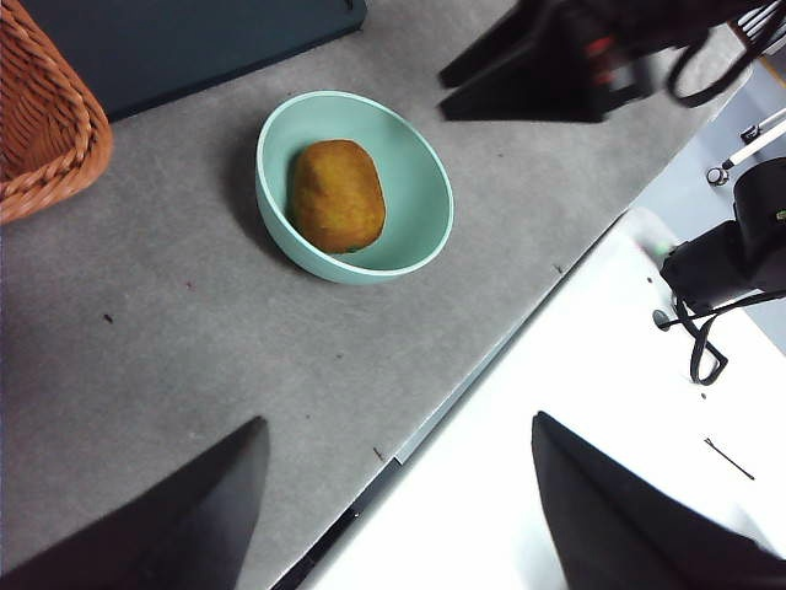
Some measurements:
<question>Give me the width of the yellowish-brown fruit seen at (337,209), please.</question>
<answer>2.1 inches</answer>
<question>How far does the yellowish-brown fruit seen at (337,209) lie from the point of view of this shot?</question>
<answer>12.4 inches</answer>
